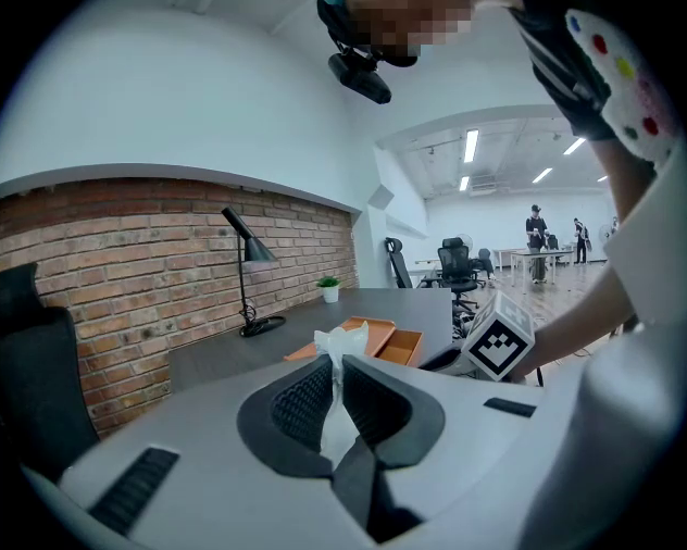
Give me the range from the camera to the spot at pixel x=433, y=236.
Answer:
From the viewpoint of this photo, the spot at pixel x=433, y=236 is 491.7 centimetres away.
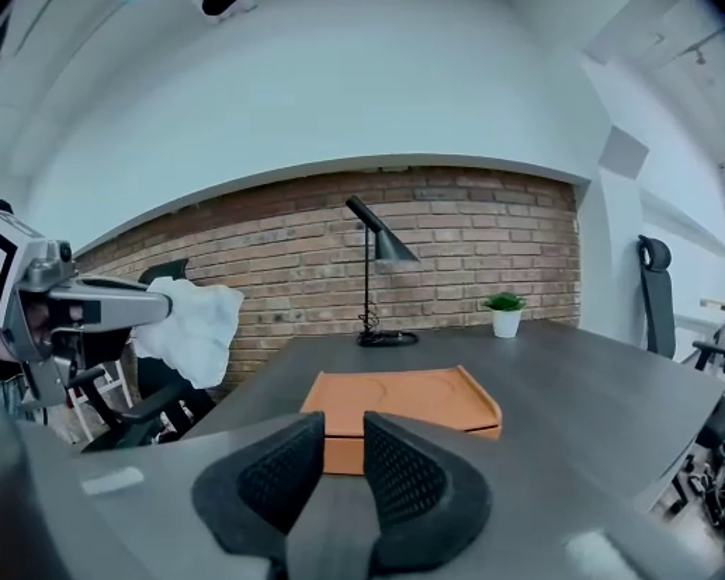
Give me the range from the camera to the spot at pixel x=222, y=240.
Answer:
From the viewpoint of this photo, the spot at pixel x=222, y=240 is 86.3 centimetres away.
